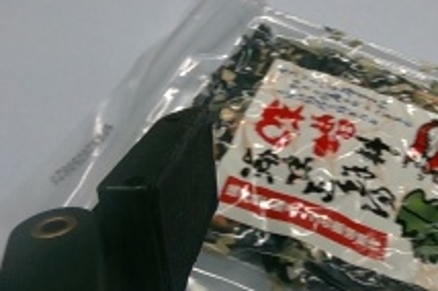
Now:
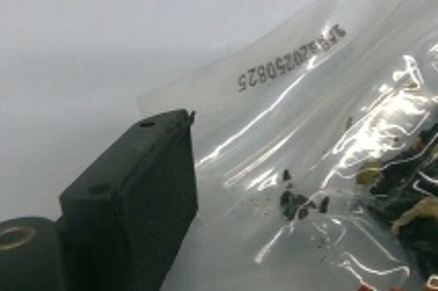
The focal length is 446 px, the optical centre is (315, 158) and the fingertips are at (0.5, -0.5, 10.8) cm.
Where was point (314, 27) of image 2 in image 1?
[90, 130]
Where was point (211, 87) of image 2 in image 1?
[37, 190]
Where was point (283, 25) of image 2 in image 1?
[71, 134]
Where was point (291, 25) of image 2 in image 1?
[76, 133]
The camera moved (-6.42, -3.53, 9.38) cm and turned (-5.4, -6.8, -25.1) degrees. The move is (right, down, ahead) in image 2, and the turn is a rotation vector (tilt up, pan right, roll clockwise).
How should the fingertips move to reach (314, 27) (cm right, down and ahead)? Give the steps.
Same point in image 1: (90, 130)
Lens distortion: small
Corrected for the turn = (90, 130) rotated by (5.4, 6.8, 25.1) degrees = (188, 12)
Disparity in x = 188 - 314 = -126 px
Pixels from centre = 188 - 315 = -127 px
Depth = (focal length * move right - pixels from centre * move ahead) / disparity = (446 * (-6.42) - (-127) * 9.38) / (-126) = (-2863.32 - (-1191.26)) / (-126) = -1672.06 / (-126) = 13.3 cm
Right of the camera = (x - centre x) * depth / focal length = (314 - 315) * 13.3 / 446 = 0.0 cm
Down from the camera = (y - centre y) * depth / focal length = (27 - 158) * 13.3 / 446 = -3.9 cm
From the fingertips = (right, down, depth) - fingertips = (0.0, -3.9, 13.3) - (0.5, -0.5, 10.8) = (-0.5, -3.4, 2.5) cm
Is that point where the fingertips would close? no
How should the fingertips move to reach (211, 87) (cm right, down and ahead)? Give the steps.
Same point in image 1: (37, 190)
Lens distortion: small
Corrected for the turn = (37, 190) rotated by (5.4, 6.8, 25.1) degrees = (123, 45)
Disparity in x = 123 - 211 = -88 px
Pixels from centre = 123 - 315 = -192 px
Depth = (focal length * move right - pixels from centre * move ahead) / disparity = (446 * (-6.42) - (-192) * 9.38) / (-88) = (-2863.32 - (-1800.96)) / (-88) = -1062.36 / (-88) = 12.1 cm
Right of the camera = (x - centre x) * depth / focal length = (211 - 315) * 12.1 / 446 = -2.8 cm
Down from the camera = (y - centre y) * depth / focal length = (87 - 158) * 12.1 / 446 = -1.9 cm
From the fingertips = (right, down, depth) - fingertips = (-2.8, -1.9, 12.1) - (0.5, -0.5, 10.8) = (-3.3, -1.4, 1.3) cm
Is that point where the fingertips would close? no
